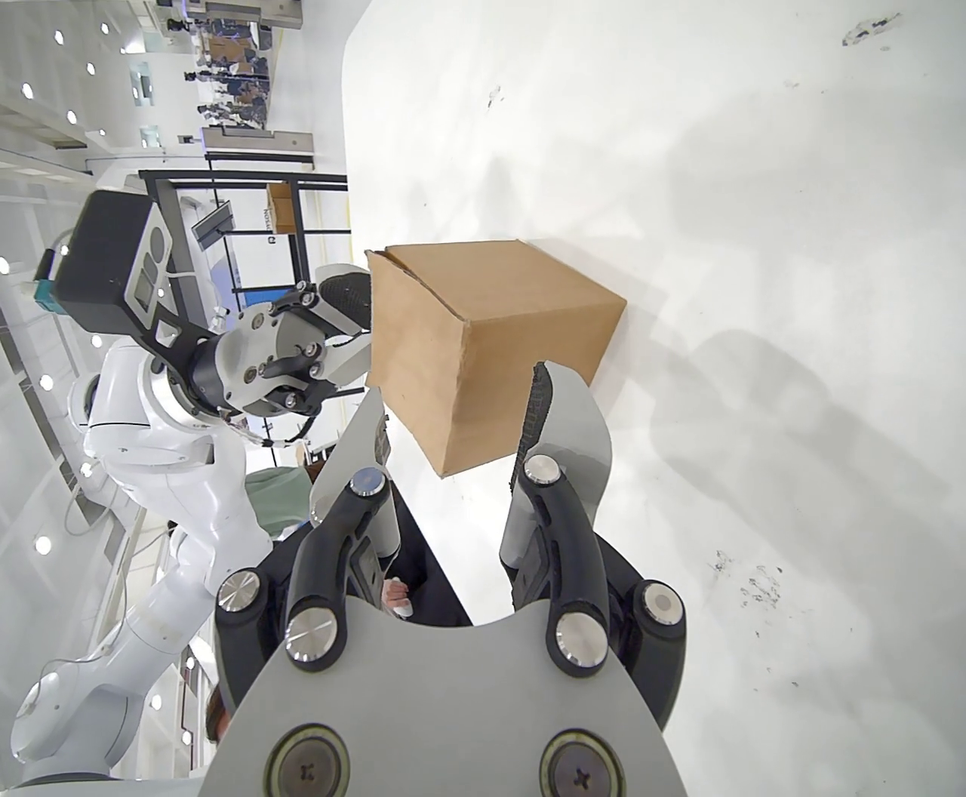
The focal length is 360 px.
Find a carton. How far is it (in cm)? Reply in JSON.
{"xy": [483, 331], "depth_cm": 12.5}
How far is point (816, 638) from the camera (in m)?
0.104
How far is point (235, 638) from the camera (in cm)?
6.2
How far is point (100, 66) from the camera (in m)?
3.461
